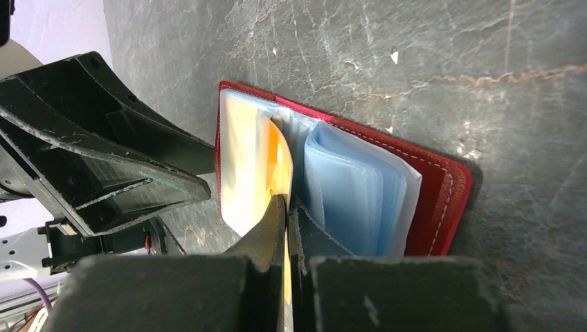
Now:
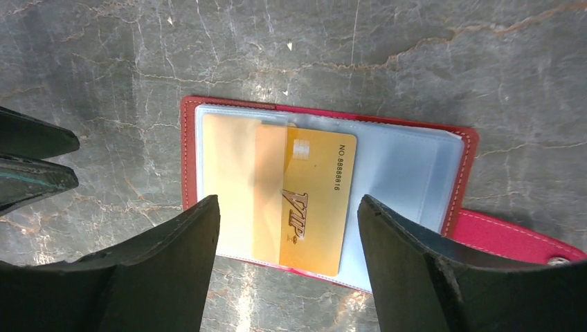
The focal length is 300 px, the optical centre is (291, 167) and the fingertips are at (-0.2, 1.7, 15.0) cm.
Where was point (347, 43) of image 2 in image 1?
[495, 34]
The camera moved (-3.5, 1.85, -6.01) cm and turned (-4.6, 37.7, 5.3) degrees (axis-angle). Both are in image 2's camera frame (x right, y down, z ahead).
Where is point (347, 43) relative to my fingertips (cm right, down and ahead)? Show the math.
Same point in image 1: (495, 34)
Lens distortion: small
With the camera's turn undone = (495, 34) rotated by (4.6, -37.7, -5.3) degrees = (264, 21)
Shift in x = 264 - 347 = -83 px
Pixels from centre = 264 - 291 = -27 px
Depth = (focal length · move right - pixels from centre · move ahead) / shift = (300 · (-3.5) - (-27) · (-6.01)) / (-83) = (-1050 - 162.27) / (-83) = -1212.27 / (-83) = 14.6 cm
Right of the camera = (x - centre x) · depth / focal length = (347 - 291) · 14.6 / 300 = 2.7 cm
Down from the camera = (y - centre y) · depth / focal length = (43 - 167) · 14.6 / 300 = -6.0 cm
From the fingertips = (right, down, depth) - fingertips = (2.7, -6.0, 14.6) - (-0.2, 1.7, 15.0) = (2.9, -7.7, -0.4) cm
Between the fingers? no
